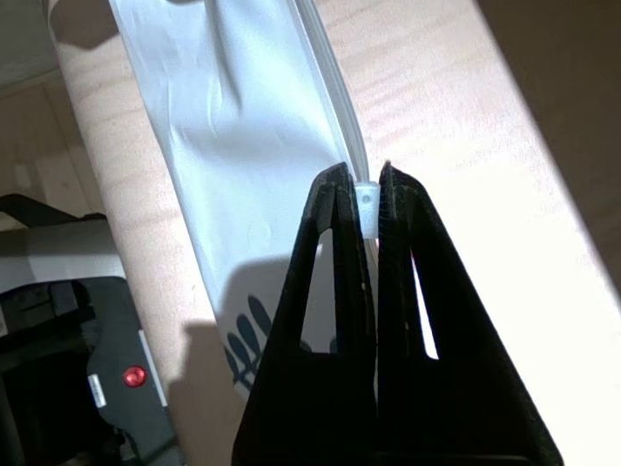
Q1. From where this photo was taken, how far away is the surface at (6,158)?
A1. Approximately 108.2 cm

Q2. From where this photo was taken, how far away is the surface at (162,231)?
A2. Approximately 25.7 cm

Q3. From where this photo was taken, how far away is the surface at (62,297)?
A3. Approximately 80.4 cm

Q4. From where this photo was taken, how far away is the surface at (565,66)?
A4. Approximately 27.7 cm

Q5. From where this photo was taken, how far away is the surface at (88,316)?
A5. Approximately 79.8 cm

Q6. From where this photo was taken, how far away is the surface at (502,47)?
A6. Approximately 27.7 cm

